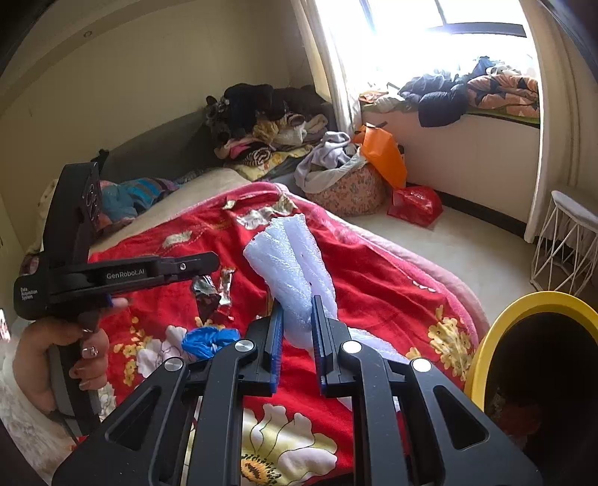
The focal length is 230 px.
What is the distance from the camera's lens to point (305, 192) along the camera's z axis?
1.585 metres

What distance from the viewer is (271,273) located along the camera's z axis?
0.407 feet

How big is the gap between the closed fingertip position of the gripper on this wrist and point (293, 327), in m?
0.016

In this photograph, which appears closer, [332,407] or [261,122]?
[332,407]

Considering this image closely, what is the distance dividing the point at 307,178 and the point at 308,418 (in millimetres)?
1462

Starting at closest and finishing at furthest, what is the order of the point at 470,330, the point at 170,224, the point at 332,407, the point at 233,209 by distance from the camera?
the point at 332,407
the point at 470,330
the point at 233,209
the point at 170,224

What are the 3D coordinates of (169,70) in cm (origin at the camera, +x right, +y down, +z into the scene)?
(-134.2, -182.7, 158.8)

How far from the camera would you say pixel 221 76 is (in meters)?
1.865

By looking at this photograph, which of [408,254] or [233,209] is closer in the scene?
[408,254]

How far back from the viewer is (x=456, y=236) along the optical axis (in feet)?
3.507

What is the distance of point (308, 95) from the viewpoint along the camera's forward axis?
5.403 feet

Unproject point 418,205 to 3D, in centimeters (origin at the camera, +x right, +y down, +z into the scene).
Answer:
(73.1, -24.0, 124.5)

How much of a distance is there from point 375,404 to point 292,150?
1.819 m

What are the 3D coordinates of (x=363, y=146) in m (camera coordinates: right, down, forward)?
(0.408, -0.612, 1.288)

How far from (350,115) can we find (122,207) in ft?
5.833

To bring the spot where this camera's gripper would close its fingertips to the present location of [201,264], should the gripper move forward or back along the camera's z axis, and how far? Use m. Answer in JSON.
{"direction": "forward", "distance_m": 0.054}

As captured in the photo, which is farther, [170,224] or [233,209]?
[170,224]

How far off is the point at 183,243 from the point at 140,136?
196.3 cm

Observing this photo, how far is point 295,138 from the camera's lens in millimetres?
1620

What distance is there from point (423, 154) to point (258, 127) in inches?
47.37

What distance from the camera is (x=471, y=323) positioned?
0.219 m

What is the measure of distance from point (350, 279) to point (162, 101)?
2533 mm

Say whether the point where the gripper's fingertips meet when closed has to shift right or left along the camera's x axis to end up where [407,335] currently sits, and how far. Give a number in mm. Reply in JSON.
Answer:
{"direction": "right", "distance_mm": 119}

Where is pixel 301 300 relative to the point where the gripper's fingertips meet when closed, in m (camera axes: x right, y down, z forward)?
(0.001, -0.009, -0.016)

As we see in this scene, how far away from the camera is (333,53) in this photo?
1.292 meters

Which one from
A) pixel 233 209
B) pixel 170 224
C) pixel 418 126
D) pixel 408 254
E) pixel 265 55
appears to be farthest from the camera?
pixel 265 55

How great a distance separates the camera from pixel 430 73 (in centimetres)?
102.3
